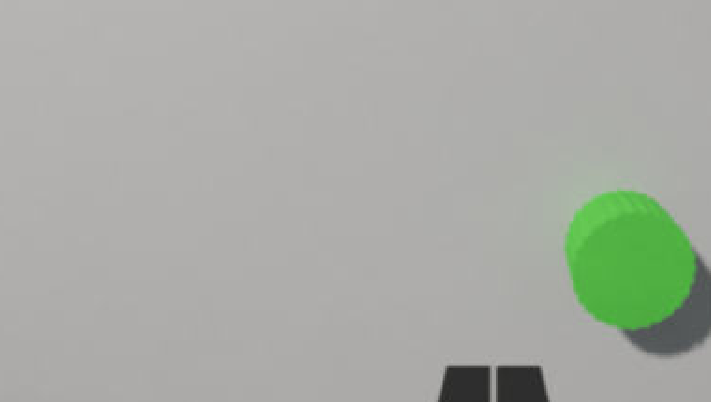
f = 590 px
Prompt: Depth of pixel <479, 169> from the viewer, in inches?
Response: 7.2 inches or so.

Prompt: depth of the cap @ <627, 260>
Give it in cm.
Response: Estimated at 15.3 centimetres.

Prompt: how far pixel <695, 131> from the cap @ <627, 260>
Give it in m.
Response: They're about 0.050 metres apart.

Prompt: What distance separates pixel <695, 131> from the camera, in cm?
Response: It's 16.1 centimetres away.

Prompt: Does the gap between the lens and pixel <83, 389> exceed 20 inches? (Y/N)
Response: N

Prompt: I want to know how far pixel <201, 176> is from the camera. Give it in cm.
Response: Pixel <201, 176> sits about 20.9 centimetres away.

